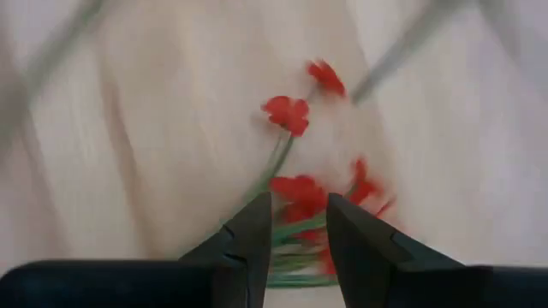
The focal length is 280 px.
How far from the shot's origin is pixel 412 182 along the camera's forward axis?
221 mm

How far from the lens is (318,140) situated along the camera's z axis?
0.21 m

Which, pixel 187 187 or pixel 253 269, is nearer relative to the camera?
pixel 253 269

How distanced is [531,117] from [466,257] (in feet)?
0.48

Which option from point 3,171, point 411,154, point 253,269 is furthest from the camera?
point 411,154

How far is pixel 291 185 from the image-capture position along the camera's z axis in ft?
0.65

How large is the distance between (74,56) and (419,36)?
26.1cm

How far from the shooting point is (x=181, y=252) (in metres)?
0.18

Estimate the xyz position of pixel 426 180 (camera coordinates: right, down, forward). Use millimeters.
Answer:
(123, 20, 224)

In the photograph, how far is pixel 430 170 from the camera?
22.6cm

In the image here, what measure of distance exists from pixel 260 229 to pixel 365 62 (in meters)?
0.19

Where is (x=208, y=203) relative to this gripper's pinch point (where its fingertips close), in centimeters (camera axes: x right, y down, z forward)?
(-5.5, 1.3, 7.6)

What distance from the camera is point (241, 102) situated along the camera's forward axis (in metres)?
0.20

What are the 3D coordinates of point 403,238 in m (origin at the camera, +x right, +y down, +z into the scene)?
(0.032, 0.021, 0.069)

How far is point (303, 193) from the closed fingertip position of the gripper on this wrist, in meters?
0.09

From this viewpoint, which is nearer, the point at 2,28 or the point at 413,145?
the point at 2,28

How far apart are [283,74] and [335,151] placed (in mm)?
69

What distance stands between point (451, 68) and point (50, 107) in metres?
0.30

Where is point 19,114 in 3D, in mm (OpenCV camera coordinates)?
(-154, -25, 165)

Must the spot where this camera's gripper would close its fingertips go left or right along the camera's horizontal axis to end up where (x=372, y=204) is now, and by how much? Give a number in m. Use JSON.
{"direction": "right", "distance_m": 0.064}

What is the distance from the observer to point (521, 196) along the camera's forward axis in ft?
0.80

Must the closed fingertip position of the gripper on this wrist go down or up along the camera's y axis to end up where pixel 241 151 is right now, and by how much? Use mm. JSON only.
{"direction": "up", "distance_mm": 21}

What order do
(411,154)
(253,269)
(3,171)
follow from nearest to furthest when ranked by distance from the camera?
(253,269) < (3,171) < (411,154)

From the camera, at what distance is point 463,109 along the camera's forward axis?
0.24 metres

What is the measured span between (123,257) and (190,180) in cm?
6.1

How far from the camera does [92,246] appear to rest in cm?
16.7
